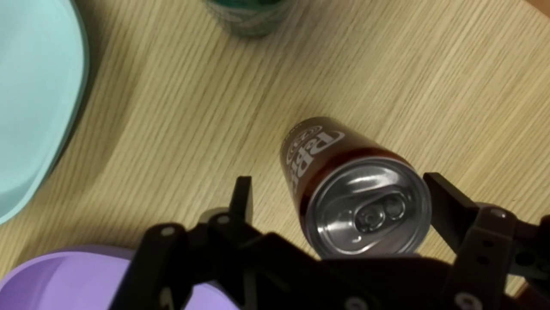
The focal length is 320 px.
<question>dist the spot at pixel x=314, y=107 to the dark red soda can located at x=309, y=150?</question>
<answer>7.6 cm</answer>
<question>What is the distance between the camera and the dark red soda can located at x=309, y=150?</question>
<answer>16.4 cm</answer>
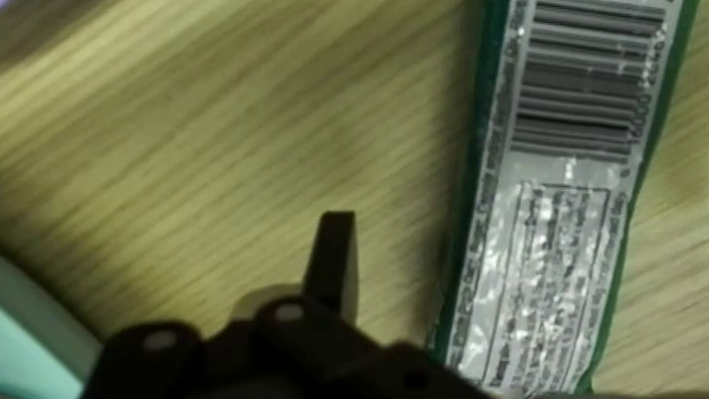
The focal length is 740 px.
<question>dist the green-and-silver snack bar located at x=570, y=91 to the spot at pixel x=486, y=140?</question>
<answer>1.9 cm</answer>
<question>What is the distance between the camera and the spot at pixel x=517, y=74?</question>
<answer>13.9 cm</answer>
